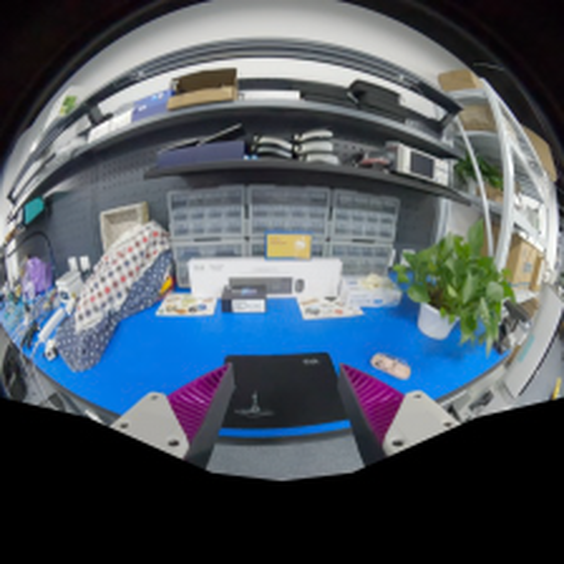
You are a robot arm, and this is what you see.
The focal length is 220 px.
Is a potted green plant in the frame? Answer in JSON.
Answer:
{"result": true}
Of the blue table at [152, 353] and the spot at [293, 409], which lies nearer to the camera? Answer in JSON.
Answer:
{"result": "spot at [293, 409]"}
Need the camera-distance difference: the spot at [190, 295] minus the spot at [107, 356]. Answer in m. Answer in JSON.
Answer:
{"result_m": 0.340}
